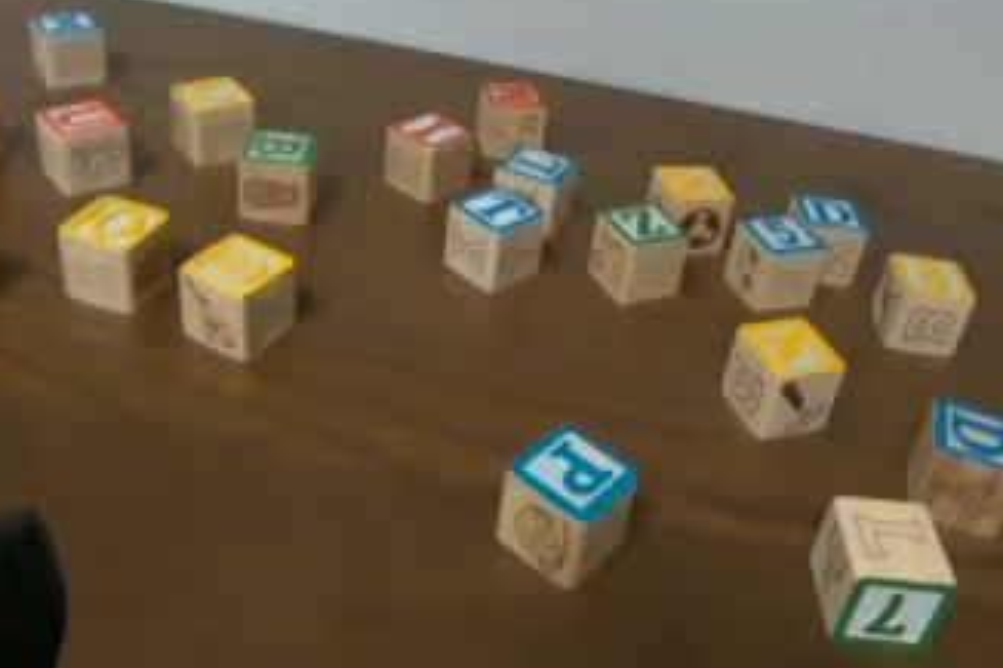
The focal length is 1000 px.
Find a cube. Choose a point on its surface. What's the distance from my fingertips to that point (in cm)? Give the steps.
Where the fingertips would meet: pixel (550, 599), depth ≈ 9.5 cm
Cube: pixel (881, 571), depth ≈ 28.0 cm
Ahead = object depth − fingertip depth = 28.0 − 9.5 = 18.5 cm
Right of the fingertips ≈ 9.3 cm
Down from the fingertips ≈ 6.1 cm
Straight-line distance = √(ahead² + right² + down²) = √(18.5² + 9.3² + 6.1²) = 21.6 cm
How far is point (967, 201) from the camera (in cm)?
55.6
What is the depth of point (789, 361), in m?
0.36
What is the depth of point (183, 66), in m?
0.56
